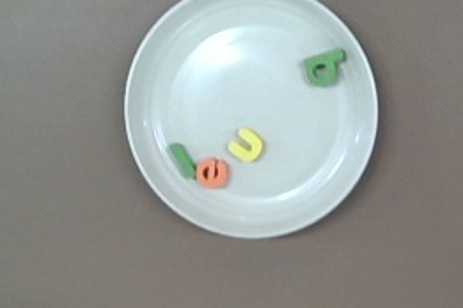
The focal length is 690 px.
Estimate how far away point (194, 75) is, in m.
0.552
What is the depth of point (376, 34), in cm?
54.1
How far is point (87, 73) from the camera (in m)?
0.564
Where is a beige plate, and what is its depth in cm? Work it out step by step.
Pixel: (254, 48)
Opposite edges: (160, 19), (343, 201)
Size in pixels = √((343 − 160)² + (201 − 19)²) = 258 px
Physical size ≈ 20.1 cm
Depth = focal length × physical size ÷ size in pixels = 690 × 20.1 ÷ 258 = 53.8 cm
